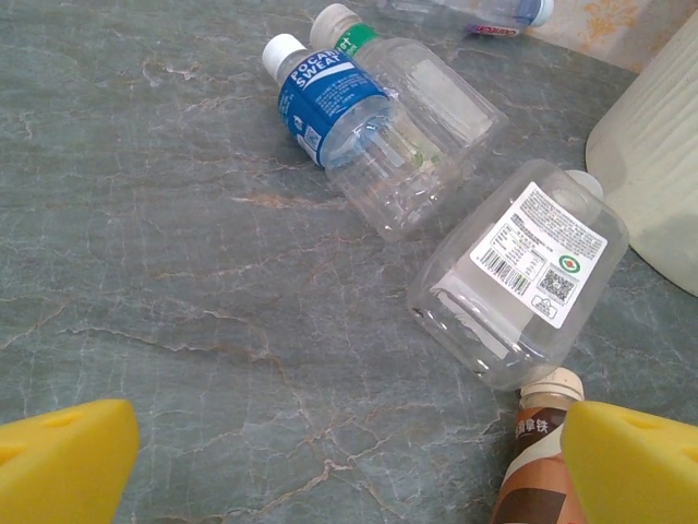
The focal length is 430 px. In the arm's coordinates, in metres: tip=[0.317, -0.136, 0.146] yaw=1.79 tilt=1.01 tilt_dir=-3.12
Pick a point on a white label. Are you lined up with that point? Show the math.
White label: pixel (539, 251)
Where the gripper would land if lowered vertically: (271, 470)
Error right in the image ≈ 0.139 m
Error up in the image ≈ 0.114 m
Image right, in the arm's axes = (cos(yaw), sin(yaw)) = (cos(1.79), sin(1.79)) = (-0.217, 0.976)
Image up, in the arm's axes = (-sin(yaw), cos(yaw)) = (-0.976, -0.217)
Move = error right × image right + error up × image up = 0.139 × (-0.217, 0.976) + 0.114 × (-0.976, -0.217) = (-0.141, 0.111) m
Target = tip + move = (0.317, -0.136) + (-0.141, 0.111) = (0.176, -0.025) m
Length of the move = √((-0.141)² + 0.111²) = 0.179 m
Lined up (within 0.02 m)? 0.179 ≥ 0.02, so no
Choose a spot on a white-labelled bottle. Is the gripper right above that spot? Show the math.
White-labelled bottle: pixel (507, 292)
Where the gripper would land if lowered vertically: (271, 470)
Error right in the image ≈ 0.111 m
Error up in the image ≈ 0.084 m
Image right, in the arm's axes = (cos(yaw), sin(yaw)) = (cos(1.79), sin(1.79)) = (-0.217, 0.976)
Image up, in the arm's axes = (-sin(yaw), cos(yaw)) = (-0.976, -0.217)
Move = error right × image right + error up × image up = 0.111 × (-0.217, 0.976) + 0.084 × (-0.976, -0.217) = (-0.106, 0.090) m
Target = tip + move = (0.317, -0.136) + (-0.106, 0.090) = (0.211, -0.046) m
Length of the move = √((-0.106)² + 0.090²) = 0.139 m
Lined up (within 0.02 m)? 0.139 ≥ 0.02, so no
